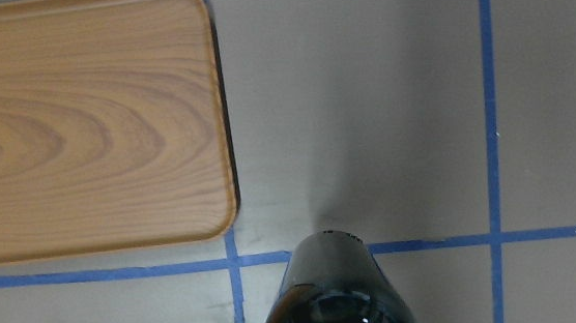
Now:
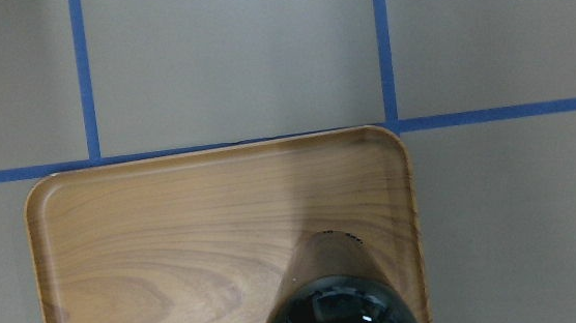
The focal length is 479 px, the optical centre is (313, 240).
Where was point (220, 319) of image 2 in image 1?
[43, 163]
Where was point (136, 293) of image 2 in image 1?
out of view
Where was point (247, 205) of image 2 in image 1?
[64, 56]
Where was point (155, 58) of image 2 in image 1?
out of view
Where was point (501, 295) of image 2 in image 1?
[298, 148]
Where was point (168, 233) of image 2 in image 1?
out of view
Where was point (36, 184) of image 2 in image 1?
out of view
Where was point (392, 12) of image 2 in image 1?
out of view
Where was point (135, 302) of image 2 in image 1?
out of view
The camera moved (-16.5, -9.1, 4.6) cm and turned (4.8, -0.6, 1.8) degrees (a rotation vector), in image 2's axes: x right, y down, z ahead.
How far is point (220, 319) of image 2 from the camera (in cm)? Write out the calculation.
Same point in image 1: (43, 163)
Lens distortion: small
Corrected for the turn = (43, 163) rotated by (-4.8, 0.6, -1.8) degrees = (50, 212)
Disparity in x = 50 - 220 = -170 px
Pixels from centre = 50 - 313 = -263 px
Depth = (focal length * move right - pixels from centre * move ahead) / disparity = (479 * (-16.5) - (-263) * 4.6) / (-170) = (-7903.5 - (-1209.8)) / (-170) = -6693.7 / (-170) = 39.4 cm
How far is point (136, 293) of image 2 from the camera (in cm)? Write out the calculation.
Same point in image 1: out of view, so can't triangulate
Estimated depth ≈ 39.4 cm
